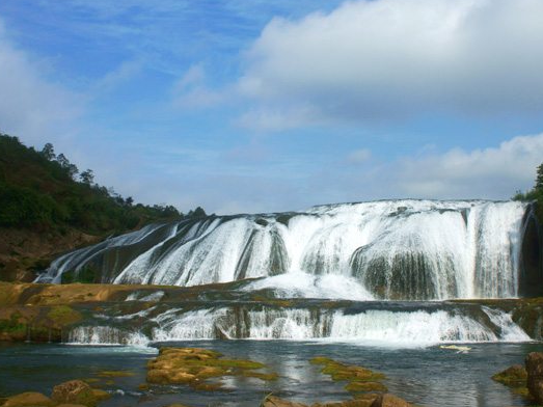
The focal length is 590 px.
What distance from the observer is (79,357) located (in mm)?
16210

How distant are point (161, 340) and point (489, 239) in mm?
18699

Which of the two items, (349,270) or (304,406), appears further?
(349,270)

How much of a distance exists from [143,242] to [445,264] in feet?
65.7

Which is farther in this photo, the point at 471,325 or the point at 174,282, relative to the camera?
the point at 174,282

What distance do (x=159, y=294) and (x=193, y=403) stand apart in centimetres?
1686

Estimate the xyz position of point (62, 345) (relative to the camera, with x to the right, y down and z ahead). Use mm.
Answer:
(-6715, 4582, 19857)

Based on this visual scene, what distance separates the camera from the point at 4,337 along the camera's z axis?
831 inches

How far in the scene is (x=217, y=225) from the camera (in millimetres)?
38490

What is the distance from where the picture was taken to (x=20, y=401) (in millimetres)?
9717

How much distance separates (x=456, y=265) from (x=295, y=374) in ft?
65.9

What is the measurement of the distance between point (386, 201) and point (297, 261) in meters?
7.92

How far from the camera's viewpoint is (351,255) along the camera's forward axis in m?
33.4

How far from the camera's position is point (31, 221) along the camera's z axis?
55990 millimetres

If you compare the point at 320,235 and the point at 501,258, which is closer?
the point at 501,258

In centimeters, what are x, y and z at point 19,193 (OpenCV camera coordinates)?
(-2307, -94, 5635)

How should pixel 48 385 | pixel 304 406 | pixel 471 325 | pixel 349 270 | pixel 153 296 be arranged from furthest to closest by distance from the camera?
pixel 349 270 > pixel 153 296 > pixel 471 325 > pixel 48 385 > pixel 304 406

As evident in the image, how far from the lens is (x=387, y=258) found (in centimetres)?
3117

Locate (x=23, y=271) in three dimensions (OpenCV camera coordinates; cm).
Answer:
(-1766, 485, 4398)

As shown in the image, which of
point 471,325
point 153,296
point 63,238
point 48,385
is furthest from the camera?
point 63,238

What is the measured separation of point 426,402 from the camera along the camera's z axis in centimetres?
964

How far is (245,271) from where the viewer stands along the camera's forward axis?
34.6 metres

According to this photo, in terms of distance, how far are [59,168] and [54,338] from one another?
6470 cm
